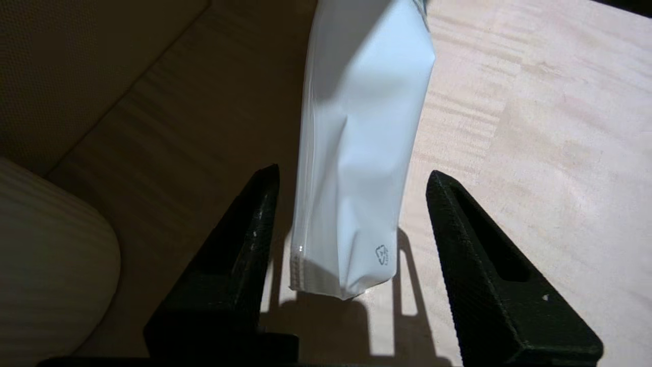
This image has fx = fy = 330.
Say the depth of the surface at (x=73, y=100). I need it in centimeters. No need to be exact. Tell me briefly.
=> Approximately 19 cm.
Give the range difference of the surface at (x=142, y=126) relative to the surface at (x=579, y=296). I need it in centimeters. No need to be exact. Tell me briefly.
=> Around 4 cm, I think.
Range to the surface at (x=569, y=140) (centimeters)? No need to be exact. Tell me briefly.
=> It's about 21 cm away.
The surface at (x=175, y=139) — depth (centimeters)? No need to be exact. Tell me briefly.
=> Its depth is about 21 cm.
